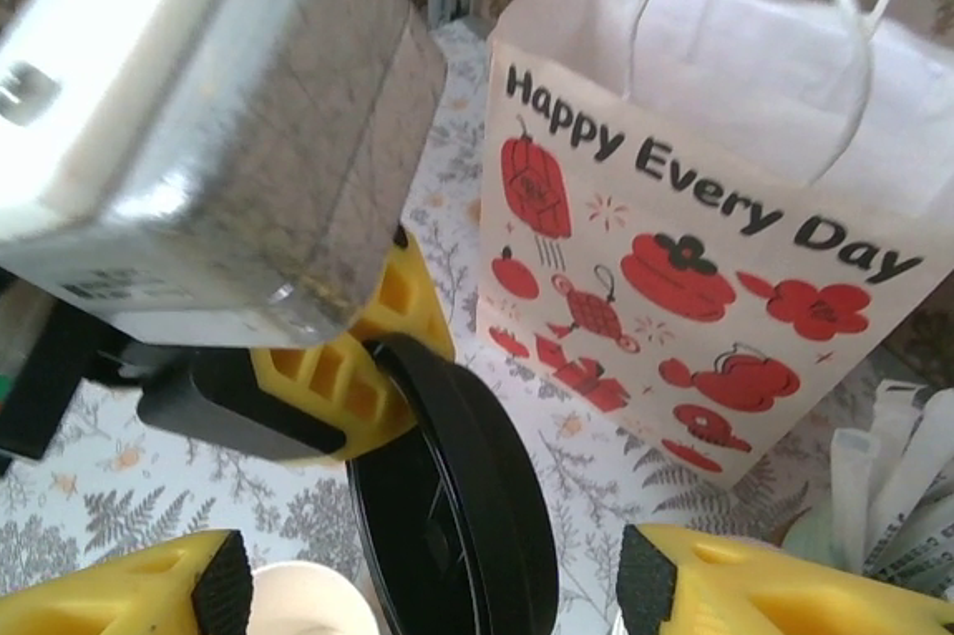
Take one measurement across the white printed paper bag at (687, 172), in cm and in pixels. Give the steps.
True size: about 21.7 cm
Opposite edges: (500, 23), (887, 331)
Size in pixels = sqrt((887 - 500)^2 + (331 - 23)^2) = 495 px
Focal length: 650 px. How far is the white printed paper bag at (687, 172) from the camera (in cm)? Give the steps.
Depth = focal length * true size / size in pixels = 650 * 21.7 / 495 = 28.5 cm
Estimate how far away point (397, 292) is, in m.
0.158
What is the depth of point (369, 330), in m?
0.148
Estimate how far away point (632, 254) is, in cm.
32.1
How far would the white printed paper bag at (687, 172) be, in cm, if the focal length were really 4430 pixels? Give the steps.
Depth = focal length * true size / size in pixels = 4430 * 21.7 / 495 = 194.2 cm
